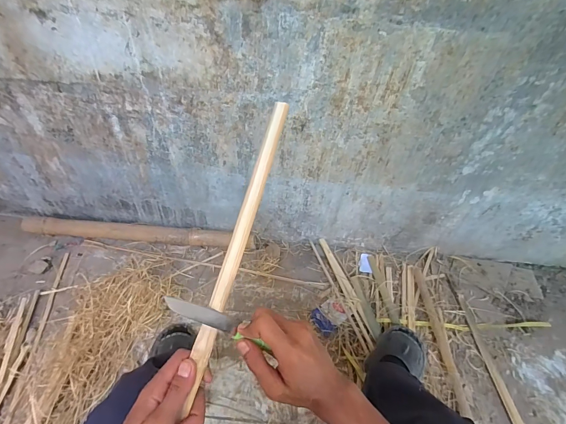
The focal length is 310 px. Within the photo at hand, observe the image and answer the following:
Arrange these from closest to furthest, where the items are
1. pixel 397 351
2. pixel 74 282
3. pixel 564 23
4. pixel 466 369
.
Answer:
pixel 564 23
pixel 397 351
pixel 466 369
pixel 74 282

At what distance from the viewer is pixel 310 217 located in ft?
3.811

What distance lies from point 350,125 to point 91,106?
730mm

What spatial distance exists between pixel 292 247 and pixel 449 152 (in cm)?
64.4

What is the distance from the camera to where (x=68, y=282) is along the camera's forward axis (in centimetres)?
108.2

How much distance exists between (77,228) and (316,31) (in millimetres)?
1126

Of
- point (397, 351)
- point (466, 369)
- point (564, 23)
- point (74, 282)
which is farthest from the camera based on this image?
point (74, 282)

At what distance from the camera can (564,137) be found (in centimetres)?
88.7

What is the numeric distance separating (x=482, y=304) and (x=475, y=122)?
67.9 centimetres

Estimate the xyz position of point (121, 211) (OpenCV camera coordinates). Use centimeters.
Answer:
(-63.0, -0.1, 121.4)

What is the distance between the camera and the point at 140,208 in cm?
118.7

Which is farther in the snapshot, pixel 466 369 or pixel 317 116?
pixel 466 369

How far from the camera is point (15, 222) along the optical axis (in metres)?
1.229

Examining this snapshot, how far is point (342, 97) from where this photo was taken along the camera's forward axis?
2.669ft

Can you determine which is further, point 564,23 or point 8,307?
point 8,307

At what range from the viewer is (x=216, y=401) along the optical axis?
2.903 feet

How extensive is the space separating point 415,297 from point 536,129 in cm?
63.0

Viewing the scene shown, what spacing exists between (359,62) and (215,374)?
93.3 centimetres

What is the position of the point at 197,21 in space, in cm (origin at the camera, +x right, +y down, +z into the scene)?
(-19.4, -43.0, 69.9)

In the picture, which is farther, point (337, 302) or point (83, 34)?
point (337, 302)

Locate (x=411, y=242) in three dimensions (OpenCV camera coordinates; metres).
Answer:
(0.504, 0.121, 1.242)

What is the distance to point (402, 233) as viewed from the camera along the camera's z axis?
3.973ft

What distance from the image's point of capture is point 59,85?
0.830 m
